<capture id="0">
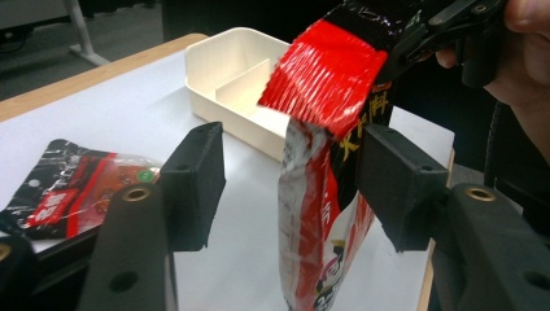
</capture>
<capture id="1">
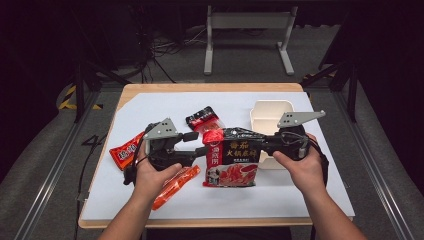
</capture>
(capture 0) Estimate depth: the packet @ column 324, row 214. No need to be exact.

approximately 0.15 m

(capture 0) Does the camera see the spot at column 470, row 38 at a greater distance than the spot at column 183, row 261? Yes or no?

no

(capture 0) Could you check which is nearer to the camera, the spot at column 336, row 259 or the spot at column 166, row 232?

the spot at column 166, row 232

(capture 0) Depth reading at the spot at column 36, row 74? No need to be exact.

approximately 1.49 m

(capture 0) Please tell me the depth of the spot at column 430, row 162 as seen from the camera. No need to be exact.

approximately 0.08 m

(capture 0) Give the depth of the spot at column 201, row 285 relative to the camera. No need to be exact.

approximately 0.25 m

